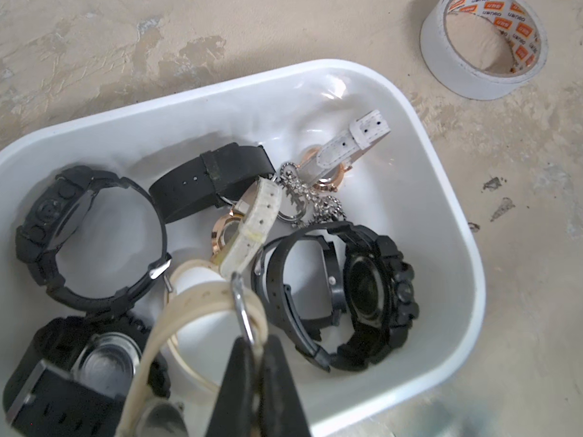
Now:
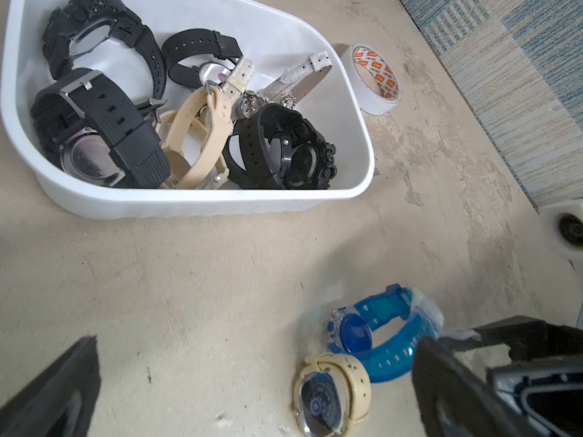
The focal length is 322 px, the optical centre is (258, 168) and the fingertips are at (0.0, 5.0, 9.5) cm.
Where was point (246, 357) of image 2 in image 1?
out of view
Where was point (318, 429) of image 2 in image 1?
out of view
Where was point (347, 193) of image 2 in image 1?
[436, 376]
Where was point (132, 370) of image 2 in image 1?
out of view
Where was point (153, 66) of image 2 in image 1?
[154, 206]
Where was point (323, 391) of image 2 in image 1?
out of view
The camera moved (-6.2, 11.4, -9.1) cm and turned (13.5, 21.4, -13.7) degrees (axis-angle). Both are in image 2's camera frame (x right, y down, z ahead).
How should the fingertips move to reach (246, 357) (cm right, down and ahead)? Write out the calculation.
Same point in image 1: out of view, so can't triangulate
Estimated depth ≈ 20.6 cm
Right of the camera ≈ -0.7 cm
Down from the camera ≈ 11.4 cm
From the fingertips = (right, down, depth) - fingertips = (-0.7, 11.4, 20.6) - (0.0, 5.0, 9.5) = (-0.7, 6.4, 11.1) cm
Would the fingertips close on that exact spot? no
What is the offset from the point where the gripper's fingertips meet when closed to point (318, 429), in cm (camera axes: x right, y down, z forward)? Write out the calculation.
Same point in image 1: out of view, so can't triangulate
Estimated depth ≈ 19.6 cm
Right of the camera ≈ 3.7 cm
Down from the camera ≈ 15.0 cm
From the fingertips = (right, down, depth) - fingertips = (3.7, 15.0, 19.6) - (0.0, 5.0, 9.5) = (3.7, 10.0, 10.1) cm
Would the fingertips close on that exact spot? no
